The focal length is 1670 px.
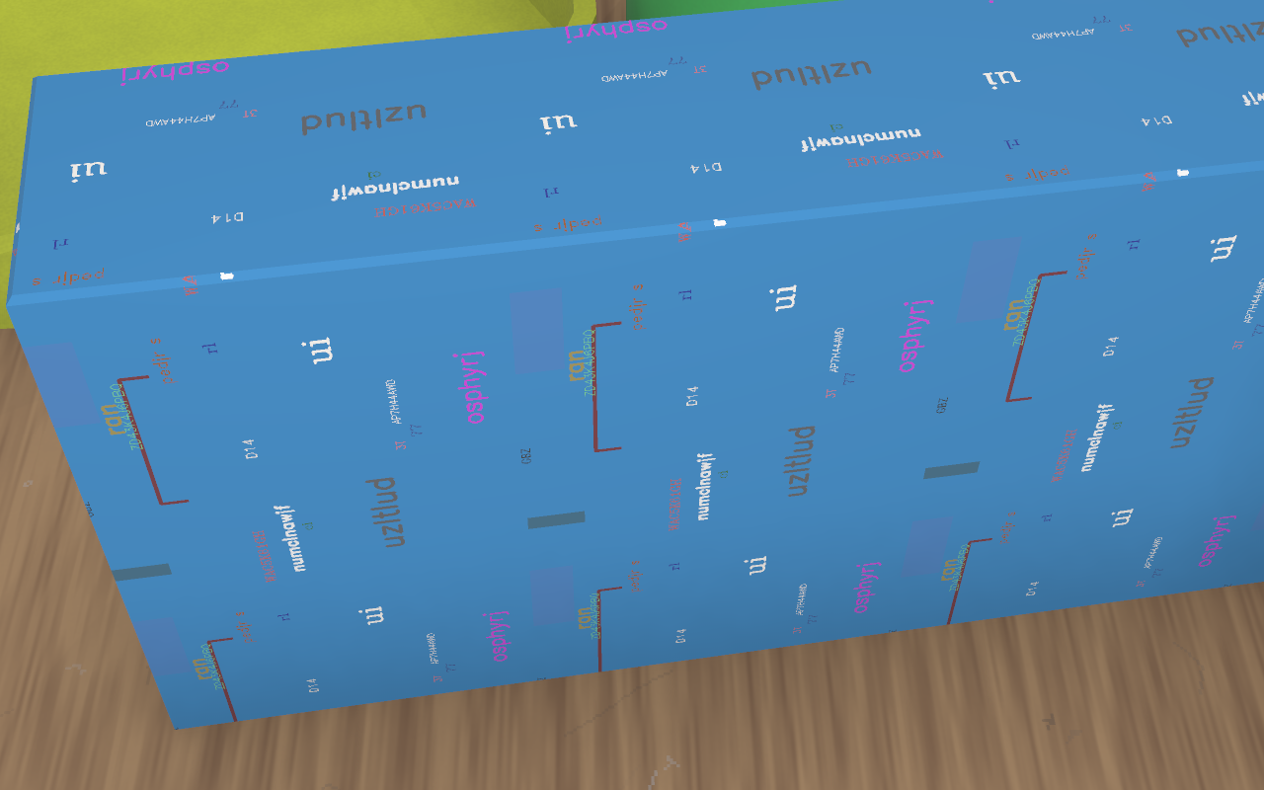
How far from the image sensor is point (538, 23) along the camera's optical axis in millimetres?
357

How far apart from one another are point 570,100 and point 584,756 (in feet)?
0.325

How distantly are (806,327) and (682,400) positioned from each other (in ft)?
0.061

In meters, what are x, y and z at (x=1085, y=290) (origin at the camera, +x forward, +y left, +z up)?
(0.206, -0.056, 0.013)

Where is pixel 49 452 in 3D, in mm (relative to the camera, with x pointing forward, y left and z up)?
(283, 98, -10)

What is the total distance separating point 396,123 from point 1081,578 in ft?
0.419

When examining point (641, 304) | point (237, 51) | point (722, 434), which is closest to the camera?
point (641, 304)

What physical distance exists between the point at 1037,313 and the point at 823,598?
2.43 inches

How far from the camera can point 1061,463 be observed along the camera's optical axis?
233mm

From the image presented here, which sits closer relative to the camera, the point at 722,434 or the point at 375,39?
the point at 722,434

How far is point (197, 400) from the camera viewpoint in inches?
7.70

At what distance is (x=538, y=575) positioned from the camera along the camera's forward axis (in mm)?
233

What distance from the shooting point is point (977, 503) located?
237 millimetres

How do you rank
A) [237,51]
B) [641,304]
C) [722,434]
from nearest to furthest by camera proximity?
[641,304] < [722,434] < [237,51]

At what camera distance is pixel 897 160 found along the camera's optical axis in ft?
0.639

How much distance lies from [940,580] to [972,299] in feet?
0.200

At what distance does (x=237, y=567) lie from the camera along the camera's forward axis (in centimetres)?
22.1

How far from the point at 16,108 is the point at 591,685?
0.582 feet

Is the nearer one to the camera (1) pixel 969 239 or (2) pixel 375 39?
(1) pixel 969 239

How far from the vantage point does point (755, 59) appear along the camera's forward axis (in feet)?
0.679

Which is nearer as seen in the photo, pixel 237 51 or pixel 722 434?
pixel 722 434

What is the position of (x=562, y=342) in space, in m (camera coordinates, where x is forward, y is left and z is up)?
(0.198, 0.008, 0.006)

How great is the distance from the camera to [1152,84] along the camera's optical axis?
0.204 meters
